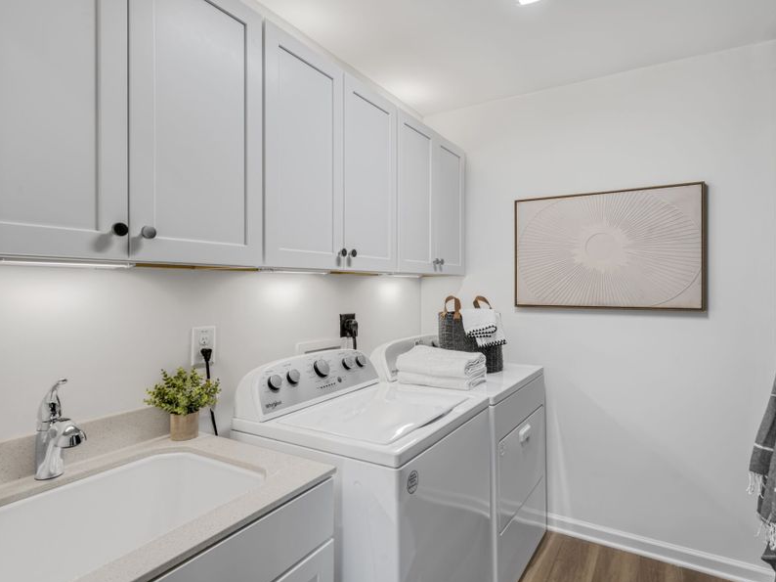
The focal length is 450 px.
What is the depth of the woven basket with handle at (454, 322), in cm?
225.6
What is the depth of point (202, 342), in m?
1.53
